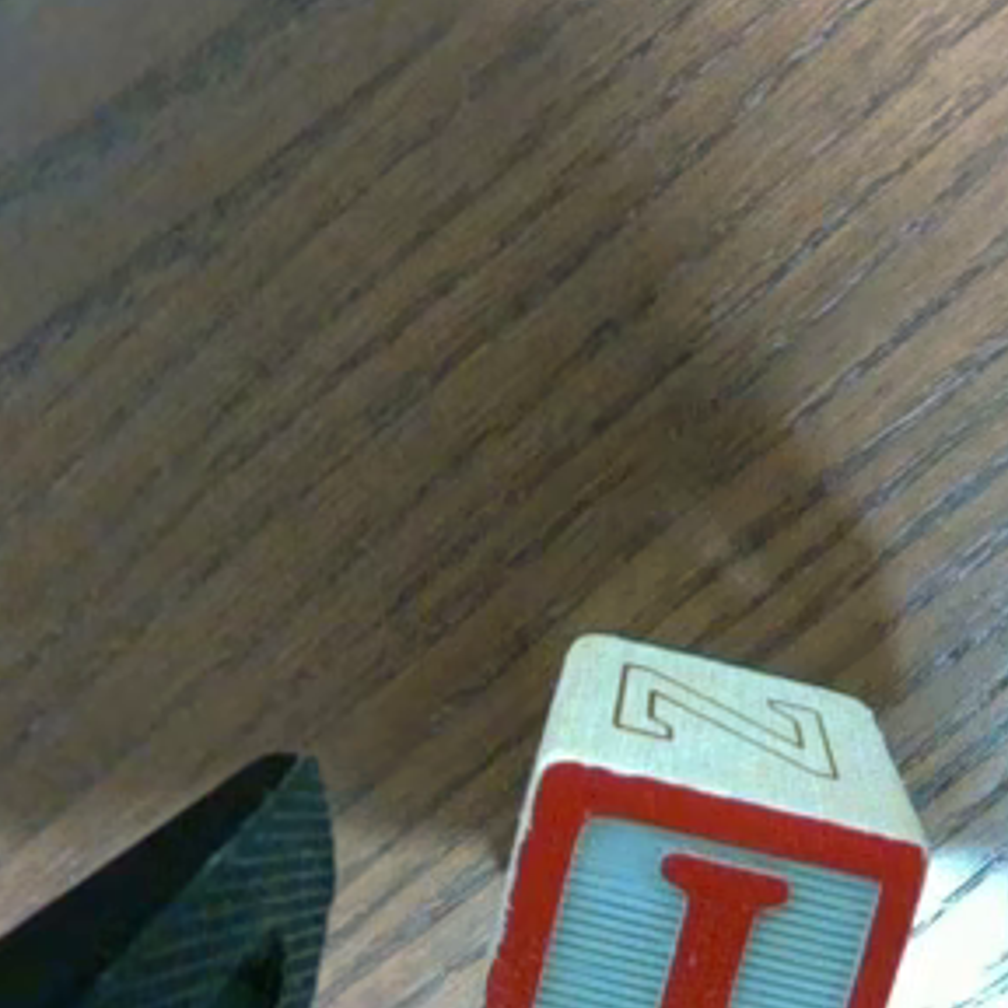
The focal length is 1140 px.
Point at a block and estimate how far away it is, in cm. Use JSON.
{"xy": [719, 845], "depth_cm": 8.2}
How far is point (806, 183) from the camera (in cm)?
10.8
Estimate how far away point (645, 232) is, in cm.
10.8
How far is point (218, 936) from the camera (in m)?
0.07
